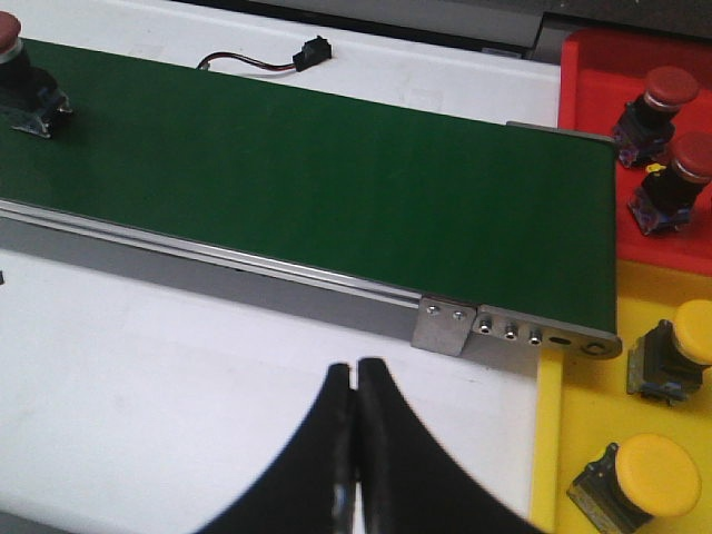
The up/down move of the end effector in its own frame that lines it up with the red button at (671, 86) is 4.4 cm up.
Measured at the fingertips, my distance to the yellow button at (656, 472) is 21.0 cm.
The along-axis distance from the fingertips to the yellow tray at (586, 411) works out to 19.5 cm.
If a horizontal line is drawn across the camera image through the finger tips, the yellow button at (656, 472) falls below it.
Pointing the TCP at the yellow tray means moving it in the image down.
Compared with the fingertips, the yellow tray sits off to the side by 14.4 cm right.
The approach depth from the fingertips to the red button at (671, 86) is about 32.4 cm.
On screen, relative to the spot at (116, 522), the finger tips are higher.
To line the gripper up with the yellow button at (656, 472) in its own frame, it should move 13.8 cm right and 11.5 cm down.
